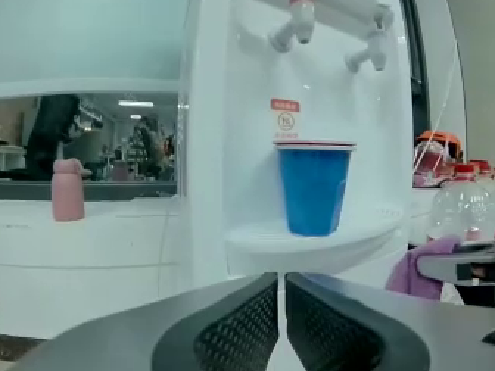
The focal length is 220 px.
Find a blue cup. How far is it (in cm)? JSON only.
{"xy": [313, 168], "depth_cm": 17.1}
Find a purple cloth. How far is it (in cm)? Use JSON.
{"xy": [404, 278], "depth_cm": 24.9}
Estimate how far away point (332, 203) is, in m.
0.179
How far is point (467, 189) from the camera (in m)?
0.620
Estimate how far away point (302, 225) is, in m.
0.182
